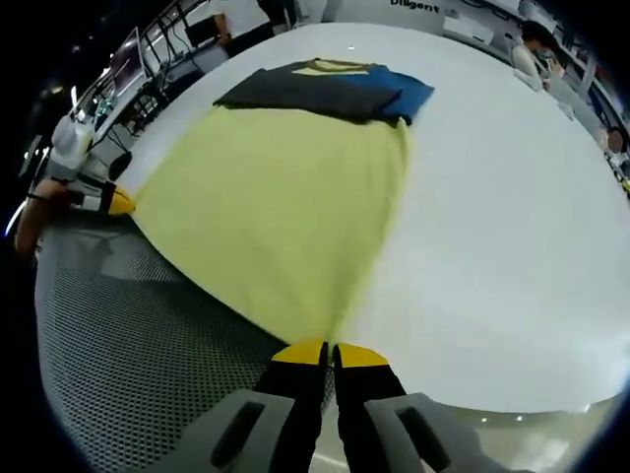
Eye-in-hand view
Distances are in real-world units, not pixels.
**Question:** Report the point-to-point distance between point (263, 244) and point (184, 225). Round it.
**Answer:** 11 cm.

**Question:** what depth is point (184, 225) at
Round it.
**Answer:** 19 cm.

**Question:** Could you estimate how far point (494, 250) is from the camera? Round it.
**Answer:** 14 cm.

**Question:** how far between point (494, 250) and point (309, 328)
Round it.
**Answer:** 17 cm.

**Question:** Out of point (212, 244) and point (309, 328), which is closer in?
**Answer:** Point (309, 328).

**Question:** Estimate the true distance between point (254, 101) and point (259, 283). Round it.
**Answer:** 28 cm.

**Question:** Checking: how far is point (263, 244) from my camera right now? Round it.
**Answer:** 17 cm.

